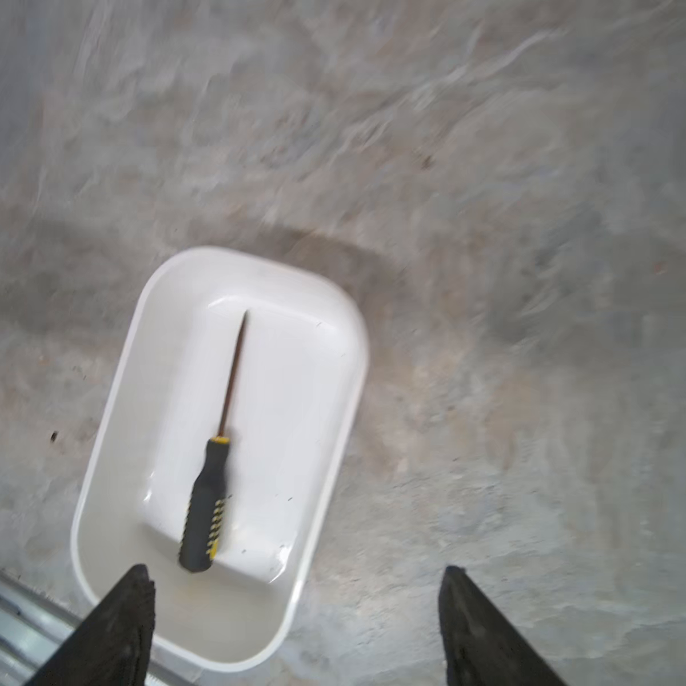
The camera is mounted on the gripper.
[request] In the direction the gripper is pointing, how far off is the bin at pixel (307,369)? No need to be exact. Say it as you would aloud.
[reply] twenty-one centimetres
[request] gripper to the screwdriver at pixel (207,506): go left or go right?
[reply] left
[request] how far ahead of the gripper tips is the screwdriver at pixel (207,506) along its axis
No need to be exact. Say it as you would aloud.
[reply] fifteen centimetres
